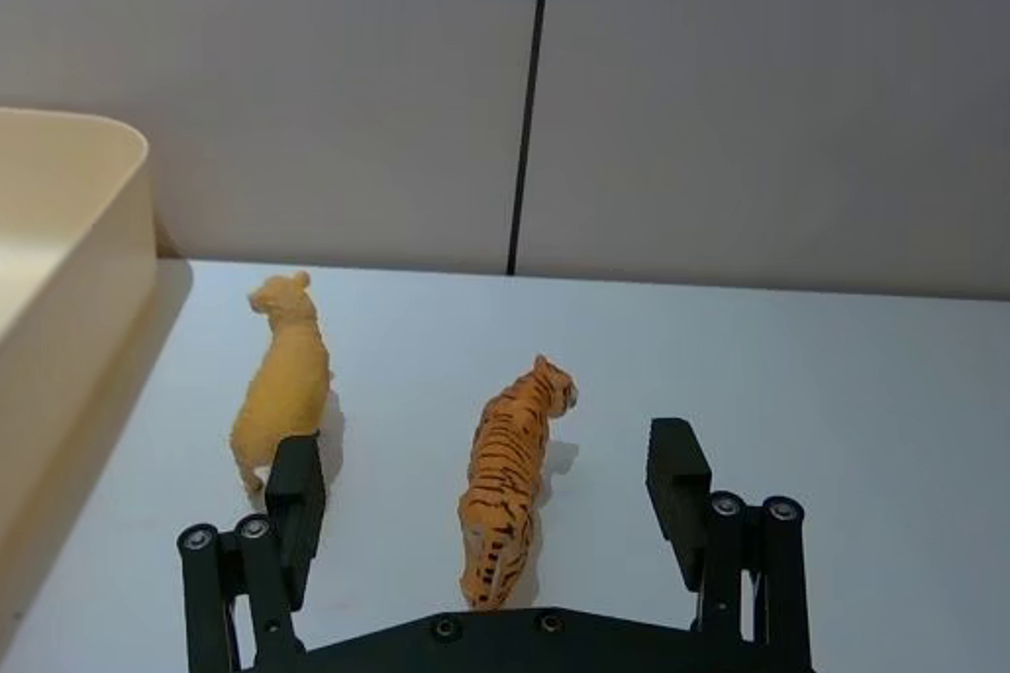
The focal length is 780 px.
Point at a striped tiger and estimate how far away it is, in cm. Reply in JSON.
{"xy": [503, 473], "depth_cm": 24.6}
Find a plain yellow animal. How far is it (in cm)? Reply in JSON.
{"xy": [287, 375], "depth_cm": 27.8}
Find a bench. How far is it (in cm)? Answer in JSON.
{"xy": [861, 407], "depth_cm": 36.9}
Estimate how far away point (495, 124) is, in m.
0.39
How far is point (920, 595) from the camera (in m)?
0.28
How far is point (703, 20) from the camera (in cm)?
36.1
